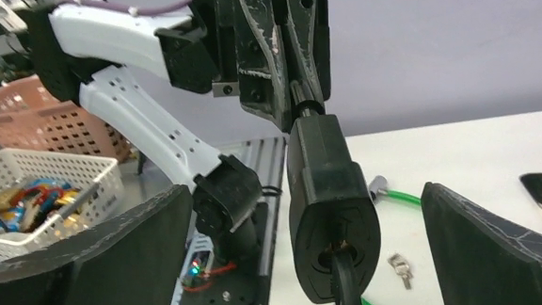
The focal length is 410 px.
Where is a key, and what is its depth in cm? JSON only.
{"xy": [396, 261], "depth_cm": 53.3}
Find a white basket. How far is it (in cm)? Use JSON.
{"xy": [14, 165], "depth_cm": 80.6}
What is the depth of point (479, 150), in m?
0.705
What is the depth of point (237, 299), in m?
0.515
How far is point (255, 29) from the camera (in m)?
0.217
